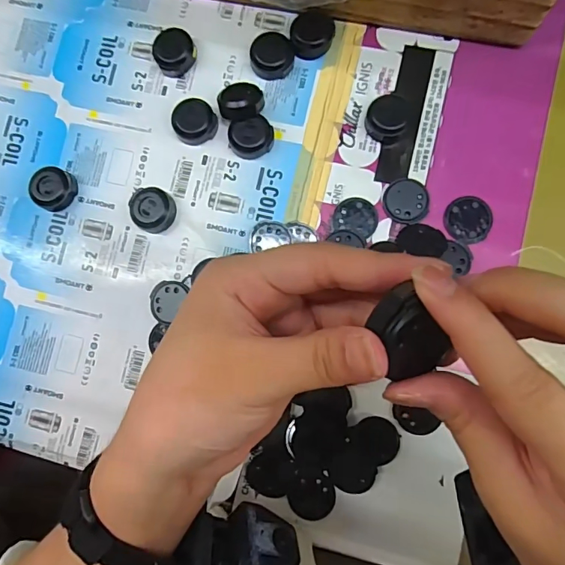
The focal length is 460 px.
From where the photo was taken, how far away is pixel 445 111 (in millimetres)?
313

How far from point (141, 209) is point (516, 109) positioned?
0.26 metres

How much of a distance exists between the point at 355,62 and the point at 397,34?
0.04 meters

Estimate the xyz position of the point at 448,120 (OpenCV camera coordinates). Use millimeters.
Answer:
(112, -109, 312)

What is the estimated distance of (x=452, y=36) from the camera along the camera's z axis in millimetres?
313

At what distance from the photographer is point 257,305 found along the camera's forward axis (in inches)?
6.22

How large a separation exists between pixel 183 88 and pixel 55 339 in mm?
199

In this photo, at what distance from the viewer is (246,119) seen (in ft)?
1.00

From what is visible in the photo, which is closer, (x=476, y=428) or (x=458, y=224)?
(x=476, y=428)

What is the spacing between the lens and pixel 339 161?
314mm

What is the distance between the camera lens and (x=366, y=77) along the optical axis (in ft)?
1.04

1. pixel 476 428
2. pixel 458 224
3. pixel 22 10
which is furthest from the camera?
pixel 22 10

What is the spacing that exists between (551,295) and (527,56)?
0.876 ft

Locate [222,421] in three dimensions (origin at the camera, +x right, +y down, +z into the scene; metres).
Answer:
(-0.019, 0.044, 0.144)

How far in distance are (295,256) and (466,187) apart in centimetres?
20.3

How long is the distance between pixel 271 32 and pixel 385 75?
84 millimetres

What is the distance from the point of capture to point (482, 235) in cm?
30.1

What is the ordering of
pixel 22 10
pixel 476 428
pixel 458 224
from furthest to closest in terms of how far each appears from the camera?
pixel 22 10 > pixel 458 224 > pixel 476 428

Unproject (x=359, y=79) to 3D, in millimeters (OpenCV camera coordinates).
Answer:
(53, -141, 318)

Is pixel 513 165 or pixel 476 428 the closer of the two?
pixel 476 428

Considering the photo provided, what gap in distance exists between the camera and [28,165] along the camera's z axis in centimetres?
32.7

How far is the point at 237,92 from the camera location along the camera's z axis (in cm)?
30.5

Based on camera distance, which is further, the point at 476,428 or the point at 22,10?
the point at 22,10
